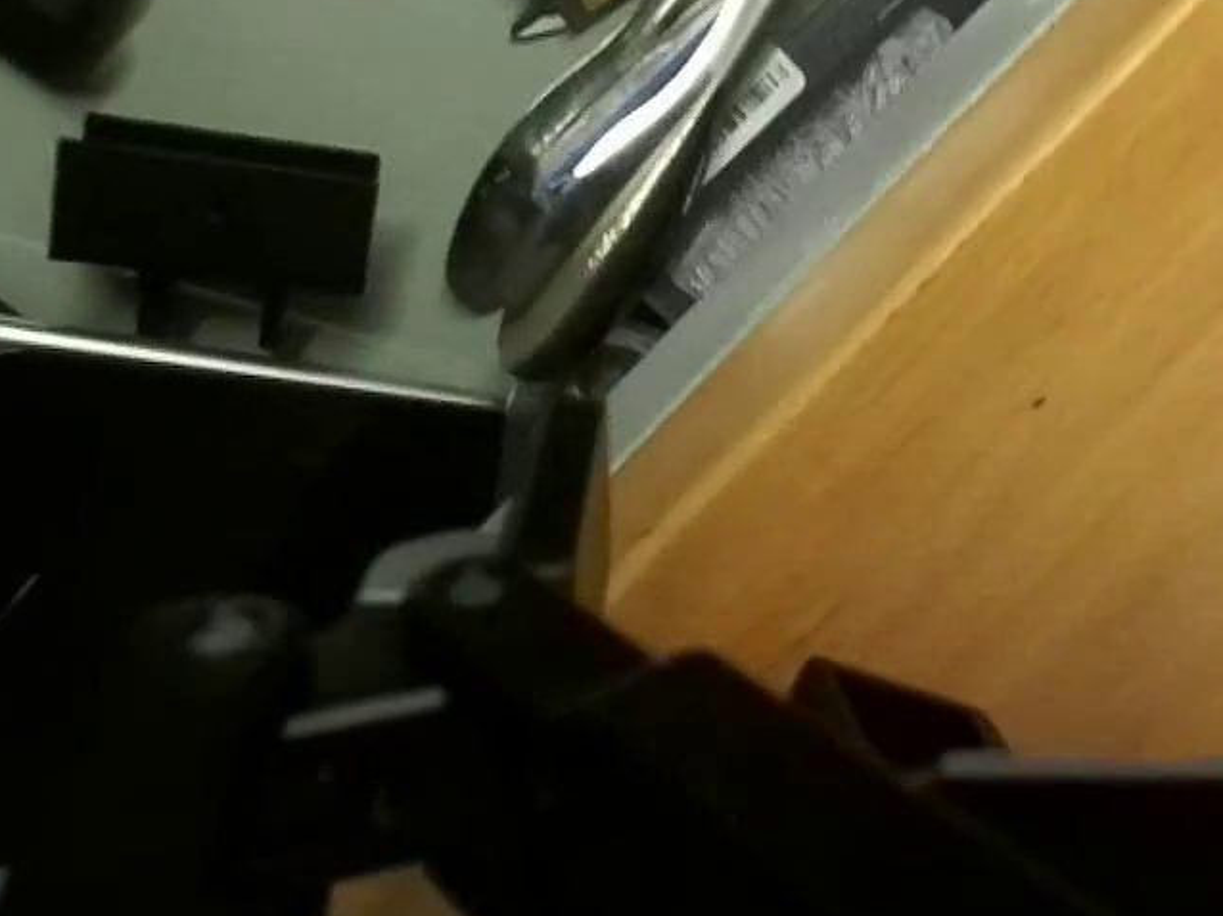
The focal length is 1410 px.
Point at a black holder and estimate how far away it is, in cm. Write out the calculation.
Location: (184, 206)
Edges: (52, 215), (369, 260)
Span in pixels = sqrt((369 - 52)^2 + (260 - 215)^2) = 320 px
Physical span ≈ 7.7 cm
Depth = focal length * physical span / span in pixels = 1410 * 7.7 / 320 = 33.9 cm
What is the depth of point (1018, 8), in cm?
32.5
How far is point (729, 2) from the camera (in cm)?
36.7
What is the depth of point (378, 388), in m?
0.38
